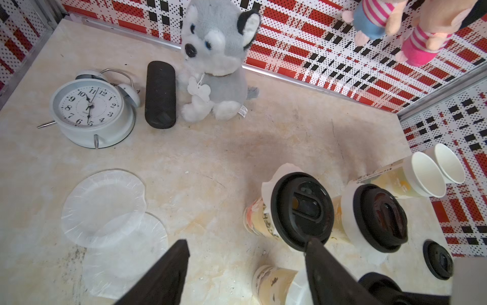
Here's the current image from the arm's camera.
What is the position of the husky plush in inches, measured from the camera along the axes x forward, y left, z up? (10.1, 1.6, 6.6)
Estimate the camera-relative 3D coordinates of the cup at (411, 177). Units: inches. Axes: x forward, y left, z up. (13.1, -12.7, -1.9)
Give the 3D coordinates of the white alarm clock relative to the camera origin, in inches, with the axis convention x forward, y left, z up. (11.9, 10.8, 2.9)
